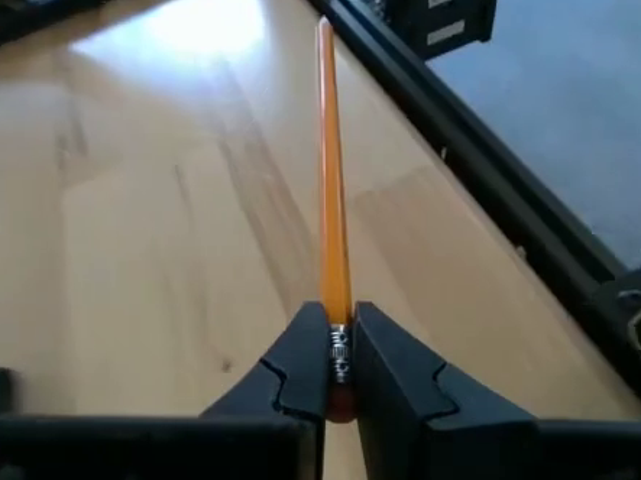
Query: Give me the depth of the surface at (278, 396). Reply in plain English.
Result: Close to 6.2cm.
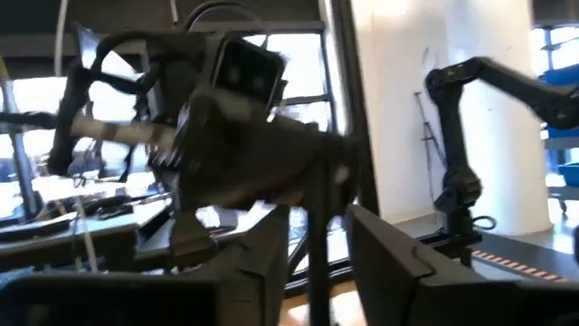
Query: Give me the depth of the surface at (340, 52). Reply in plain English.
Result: Close to 58.8cm.
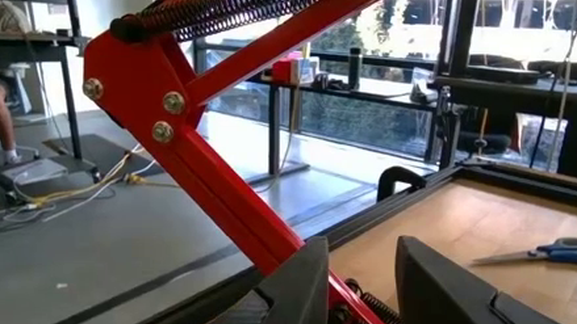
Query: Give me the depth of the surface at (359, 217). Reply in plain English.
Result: Close to 55.7cm.
